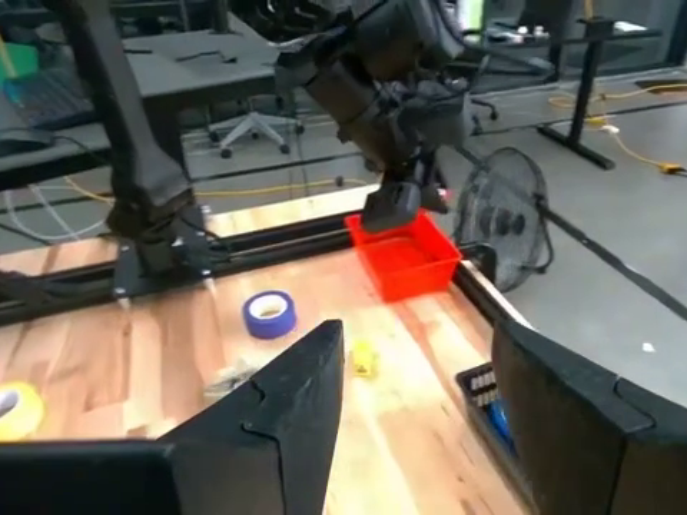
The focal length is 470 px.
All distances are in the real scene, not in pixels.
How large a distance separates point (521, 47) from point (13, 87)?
2.148 m

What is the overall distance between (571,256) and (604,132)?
183.6 centimetres

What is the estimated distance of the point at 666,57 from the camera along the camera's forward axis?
4.667 metres

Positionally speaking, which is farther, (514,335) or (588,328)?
(588,328)

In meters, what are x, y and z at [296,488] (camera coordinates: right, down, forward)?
(-0.007, 0.034, 0.068)

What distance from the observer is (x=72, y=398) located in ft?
1.659

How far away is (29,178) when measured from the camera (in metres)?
0.926

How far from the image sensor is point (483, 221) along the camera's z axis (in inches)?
64.77

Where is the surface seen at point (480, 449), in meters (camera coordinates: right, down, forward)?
(0.127, 0.179, 0.418)

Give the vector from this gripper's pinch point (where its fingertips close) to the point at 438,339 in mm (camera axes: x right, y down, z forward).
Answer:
(94, 79, 431)

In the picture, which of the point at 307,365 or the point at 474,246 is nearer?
the point at 307,365

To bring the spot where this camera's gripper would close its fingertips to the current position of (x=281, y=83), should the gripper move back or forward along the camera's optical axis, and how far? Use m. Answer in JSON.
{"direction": "forward", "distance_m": 0.293}

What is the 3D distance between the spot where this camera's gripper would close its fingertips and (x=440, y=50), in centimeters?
29.0

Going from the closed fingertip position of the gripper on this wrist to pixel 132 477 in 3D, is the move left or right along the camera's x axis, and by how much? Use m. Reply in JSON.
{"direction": "left", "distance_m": 0.036}

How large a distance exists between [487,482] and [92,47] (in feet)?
1.858

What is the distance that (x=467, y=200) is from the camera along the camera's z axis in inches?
62.65

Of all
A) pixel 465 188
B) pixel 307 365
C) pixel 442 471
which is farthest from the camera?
pixel 465 188

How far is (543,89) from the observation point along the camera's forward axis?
430.2 centimetres

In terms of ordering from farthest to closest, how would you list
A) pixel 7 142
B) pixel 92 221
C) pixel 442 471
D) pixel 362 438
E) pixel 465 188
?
pixel 92 221
pixel 465 188
pixel 7 142
pixel 362 438
pixel 442 471

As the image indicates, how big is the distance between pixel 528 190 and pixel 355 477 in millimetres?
1657

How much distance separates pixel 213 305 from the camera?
62.0cm

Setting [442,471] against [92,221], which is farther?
[92,221]

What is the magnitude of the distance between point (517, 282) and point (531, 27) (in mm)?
1477

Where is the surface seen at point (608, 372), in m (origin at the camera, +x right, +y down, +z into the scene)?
(0.044, 0.019, 0.073)

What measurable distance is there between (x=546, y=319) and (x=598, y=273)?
1.463 feet

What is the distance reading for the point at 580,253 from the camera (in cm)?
210.8

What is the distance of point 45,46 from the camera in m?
3.108
